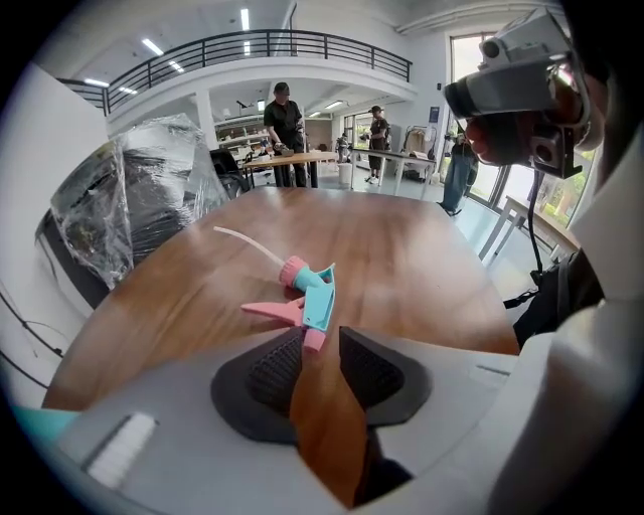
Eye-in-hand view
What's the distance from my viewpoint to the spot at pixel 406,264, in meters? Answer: Roughly 0.187 meters.
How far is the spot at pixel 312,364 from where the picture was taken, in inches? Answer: I'd estimate 4.1 inches.
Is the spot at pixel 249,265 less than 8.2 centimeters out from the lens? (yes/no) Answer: no
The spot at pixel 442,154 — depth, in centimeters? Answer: Its depth is about 259.5 centimeters.
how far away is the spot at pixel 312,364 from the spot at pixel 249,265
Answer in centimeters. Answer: 14.3 centimeters
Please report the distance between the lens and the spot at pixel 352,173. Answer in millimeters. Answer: It's about 2700 millimeters away.
